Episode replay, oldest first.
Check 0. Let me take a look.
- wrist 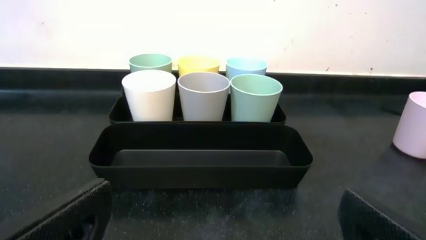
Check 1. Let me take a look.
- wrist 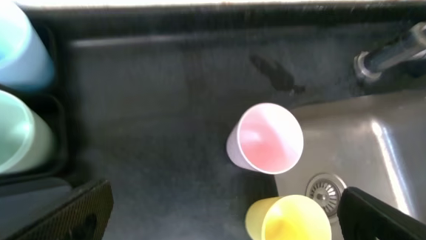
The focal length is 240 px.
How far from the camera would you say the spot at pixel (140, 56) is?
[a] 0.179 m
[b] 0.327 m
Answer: [b]
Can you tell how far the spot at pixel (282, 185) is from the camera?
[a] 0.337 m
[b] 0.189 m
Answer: [a]
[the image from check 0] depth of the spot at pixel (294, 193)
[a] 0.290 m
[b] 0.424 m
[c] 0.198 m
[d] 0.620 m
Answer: [a]
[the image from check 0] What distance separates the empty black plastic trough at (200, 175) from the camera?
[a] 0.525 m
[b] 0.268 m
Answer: [b]
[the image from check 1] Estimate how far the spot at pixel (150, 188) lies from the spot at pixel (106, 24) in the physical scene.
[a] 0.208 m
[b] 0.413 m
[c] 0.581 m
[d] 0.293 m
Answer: [a]
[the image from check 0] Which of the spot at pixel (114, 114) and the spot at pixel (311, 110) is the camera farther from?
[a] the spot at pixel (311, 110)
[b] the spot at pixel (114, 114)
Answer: [a]
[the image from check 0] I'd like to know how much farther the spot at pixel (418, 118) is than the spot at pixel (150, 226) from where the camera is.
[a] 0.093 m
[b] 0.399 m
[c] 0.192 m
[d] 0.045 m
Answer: [a]
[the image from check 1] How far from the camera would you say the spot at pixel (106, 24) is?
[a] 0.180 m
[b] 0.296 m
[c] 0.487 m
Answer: [b]
